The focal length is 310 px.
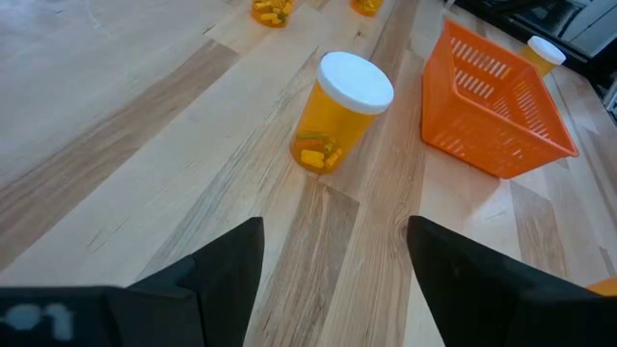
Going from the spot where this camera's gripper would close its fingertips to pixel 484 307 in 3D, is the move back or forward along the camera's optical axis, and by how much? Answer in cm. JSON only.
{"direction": "back", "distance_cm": 4.4}

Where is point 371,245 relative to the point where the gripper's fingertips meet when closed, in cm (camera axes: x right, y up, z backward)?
(2.7, -2.3, -8.3)

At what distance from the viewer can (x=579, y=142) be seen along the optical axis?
1.321ft

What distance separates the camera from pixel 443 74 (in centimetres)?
26.6

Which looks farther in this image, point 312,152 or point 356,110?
point 312,152

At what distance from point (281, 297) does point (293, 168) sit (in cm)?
8.4

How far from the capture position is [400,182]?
237mm

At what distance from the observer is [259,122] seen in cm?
22.2

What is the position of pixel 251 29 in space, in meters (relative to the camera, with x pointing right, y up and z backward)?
(-0.056, 0.137, -0.289)

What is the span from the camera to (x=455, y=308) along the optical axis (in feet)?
0.252

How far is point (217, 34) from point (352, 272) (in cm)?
22.4

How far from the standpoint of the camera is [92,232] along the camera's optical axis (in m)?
0.142

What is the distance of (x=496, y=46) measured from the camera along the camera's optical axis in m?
0.325

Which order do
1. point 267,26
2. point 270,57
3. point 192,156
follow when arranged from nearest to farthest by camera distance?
point 192,156, point 270,57, point 267,26

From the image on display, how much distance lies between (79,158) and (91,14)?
0.438 ft

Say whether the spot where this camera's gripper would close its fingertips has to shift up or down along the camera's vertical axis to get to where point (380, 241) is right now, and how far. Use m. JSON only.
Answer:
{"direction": "down", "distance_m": 0.022}

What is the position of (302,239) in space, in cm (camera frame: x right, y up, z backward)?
(-0.5, -3.6, -17.9)

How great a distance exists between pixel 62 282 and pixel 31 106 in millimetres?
103

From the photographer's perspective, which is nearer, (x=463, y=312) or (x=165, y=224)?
(x=463, y=312)

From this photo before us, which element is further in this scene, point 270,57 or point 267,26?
point 267,26

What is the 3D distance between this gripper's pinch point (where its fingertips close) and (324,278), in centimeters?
7.0

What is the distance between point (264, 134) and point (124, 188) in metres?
0.092

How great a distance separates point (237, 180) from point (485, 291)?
147 mm

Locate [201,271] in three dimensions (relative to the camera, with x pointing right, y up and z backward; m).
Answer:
(-0.023, -0.020, -0.067)

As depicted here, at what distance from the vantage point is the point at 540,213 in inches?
10.92

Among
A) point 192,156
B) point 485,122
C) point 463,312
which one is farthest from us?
point 485,122

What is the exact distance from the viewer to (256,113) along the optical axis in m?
0.226
